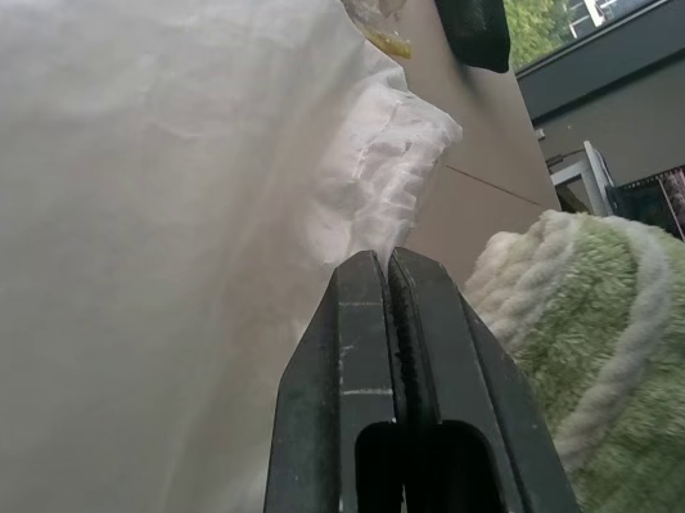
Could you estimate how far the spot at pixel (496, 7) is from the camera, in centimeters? 51.6 cm
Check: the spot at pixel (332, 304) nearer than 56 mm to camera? nope
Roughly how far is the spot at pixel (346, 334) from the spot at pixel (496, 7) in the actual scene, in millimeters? 547 mm
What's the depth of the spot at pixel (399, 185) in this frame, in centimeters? 10.8 cm
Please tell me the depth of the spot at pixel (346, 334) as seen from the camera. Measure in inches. 2.6 in
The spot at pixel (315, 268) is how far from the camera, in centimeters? 11.6 cm
